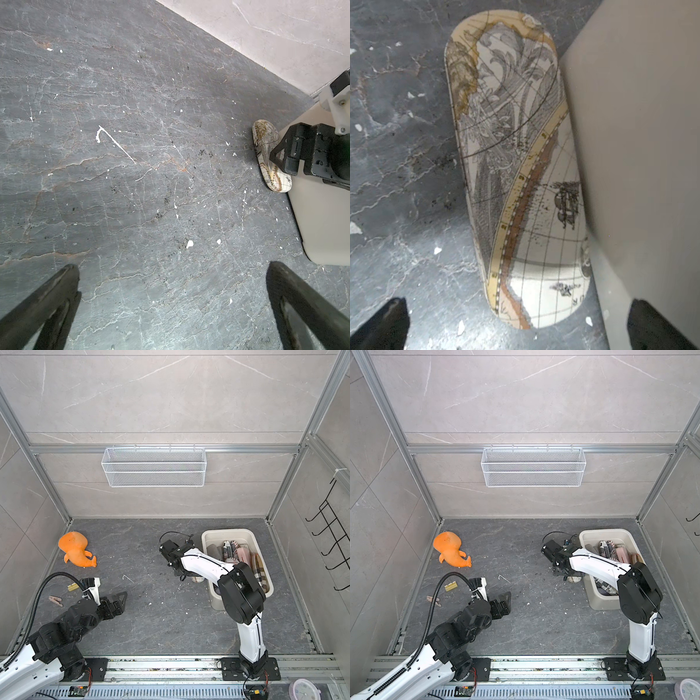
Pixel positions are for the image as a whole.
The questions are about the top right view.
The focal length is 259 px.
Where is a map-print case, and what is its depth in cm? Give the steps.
Position in the image: (518, 172)
Edge pixels: (464, 177), (576, 159)
Apparent size = sqrt((576 - 464)**2 + (177 - 159)**2) = 113 px
Physical size ~ 5.9 cm
Distance from the camera = focal length * physical size / apparent size = 259 * 5.9 / 113 = 13.5 cm
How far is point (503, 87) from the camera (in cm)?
12.8
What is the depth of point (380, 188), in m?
0.143
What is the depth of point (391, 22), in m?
0.146
